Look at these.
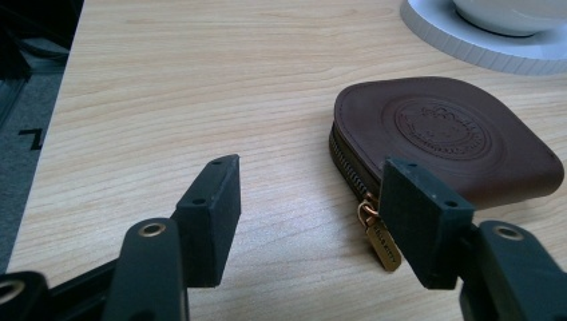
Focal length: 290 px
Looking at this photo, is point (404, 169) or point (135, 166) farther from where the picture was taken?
point (135, 166)
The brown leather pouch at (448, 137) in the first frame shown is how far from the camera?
0.147 metres
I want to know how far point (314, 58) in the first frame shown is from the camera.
0.234 metres
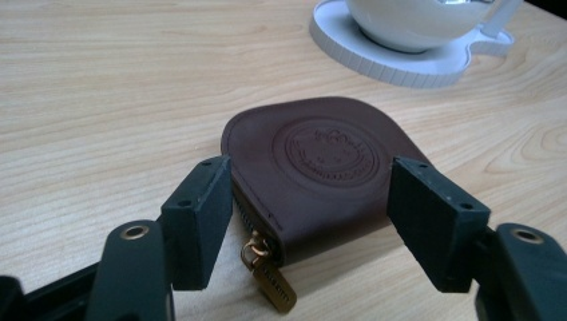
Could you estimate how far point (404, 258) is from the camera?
0.148 metres
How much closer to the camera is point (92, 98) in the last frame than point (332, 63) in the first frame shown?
0.045 metres
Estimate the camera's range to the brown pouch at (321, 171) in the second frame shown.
0.139 metres
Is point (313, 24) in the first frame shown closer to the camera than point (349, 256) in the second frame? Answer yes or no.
no
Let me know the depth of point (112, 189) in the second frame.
0.147 metres
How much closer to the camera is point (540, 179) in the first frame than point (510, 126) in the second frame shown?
0.109 metres
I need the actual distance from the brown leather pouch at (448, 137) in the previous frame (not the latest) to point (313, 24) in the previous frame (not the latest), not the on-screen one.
0.176 metres
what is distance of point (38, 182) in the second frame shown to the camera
0.143 metres
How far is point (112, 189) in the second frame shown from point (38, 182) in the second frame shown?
0.035 metres
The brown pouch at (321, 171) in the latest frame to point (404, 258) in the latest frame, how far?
0.064 metres
